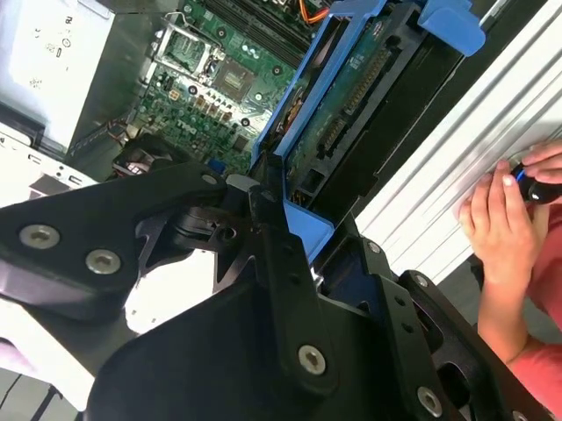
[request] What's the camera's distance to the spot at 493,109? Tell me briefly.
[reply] It's roughly 447 millimeters from the lens.
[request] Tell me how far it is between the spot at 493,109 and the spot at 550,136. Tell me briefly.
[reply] About 92 millimeters, straight-line.
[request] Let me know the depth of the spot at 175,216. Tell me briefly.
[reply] The spot at 175,216 sits about 99 millimeters away.
